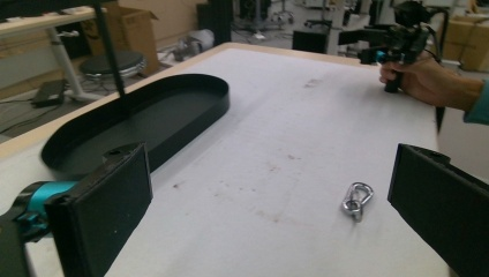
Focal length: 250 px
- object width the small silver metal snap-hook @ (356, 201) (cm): 2.0
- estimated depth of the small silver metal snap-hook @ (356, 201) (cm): 25.6
